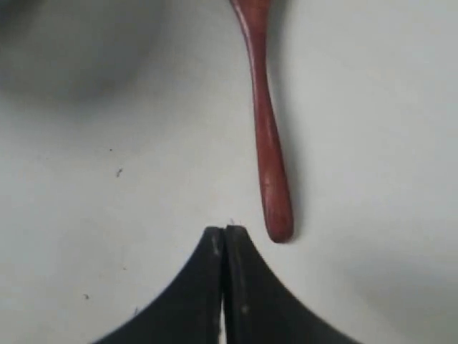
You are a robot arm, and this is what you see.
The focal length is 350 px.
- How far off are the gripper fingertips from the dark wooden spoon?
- 10.7 cm.
